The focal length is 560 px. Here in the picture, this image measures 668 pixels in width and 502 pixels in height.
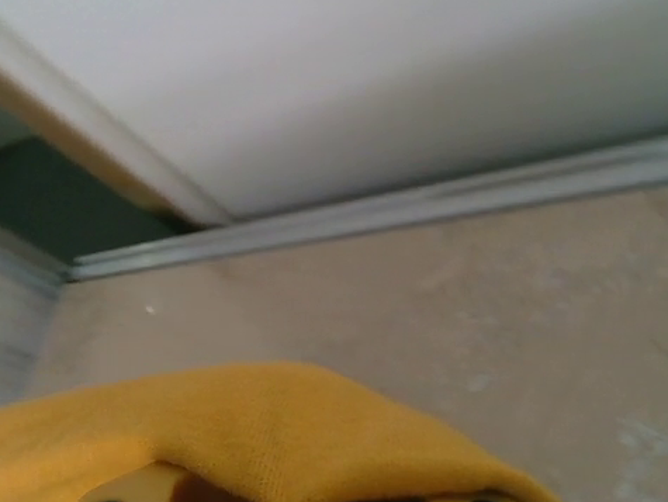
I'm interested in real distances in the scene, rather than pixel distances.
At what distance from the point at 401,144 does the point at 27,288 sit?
61.5 cm

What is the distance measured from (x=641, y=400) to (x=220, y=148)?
0.486 m

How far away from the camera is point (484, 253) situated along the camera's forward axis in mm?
497

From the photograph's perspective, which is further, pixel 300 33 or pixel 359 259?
pixel 359 259

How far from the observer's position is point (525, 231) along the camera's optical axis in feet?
1.603

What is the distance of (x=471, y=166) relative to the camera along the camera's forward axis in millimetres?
614

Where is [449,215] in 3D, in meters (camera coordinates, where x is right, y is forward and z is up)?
(0.110, 0.538, 0.034)

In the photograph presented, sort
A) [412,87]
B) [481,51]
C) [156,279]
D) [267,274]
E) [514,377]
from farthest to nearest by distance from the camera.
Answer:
[156,279], [267,274], [412,87], [481,51], [514,377]

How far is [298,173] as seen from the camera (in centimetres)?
67.4

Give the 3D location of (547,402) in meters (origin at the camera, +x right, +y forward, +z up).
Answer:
(0.154, 0.414, -0.110)

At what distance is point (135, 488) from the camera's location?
6.6cm

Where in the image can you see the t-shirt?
(243, 432)

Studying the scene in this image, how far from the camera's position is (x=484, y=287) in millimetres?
481

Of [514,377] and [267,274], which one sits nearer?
[514,377]

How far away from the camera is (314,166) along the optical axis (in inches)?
25.88

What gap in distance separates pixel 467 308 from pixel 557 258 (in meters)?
0.083

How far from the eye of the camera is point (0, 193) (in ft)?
10.011

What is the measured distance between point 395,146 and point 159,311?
349mm
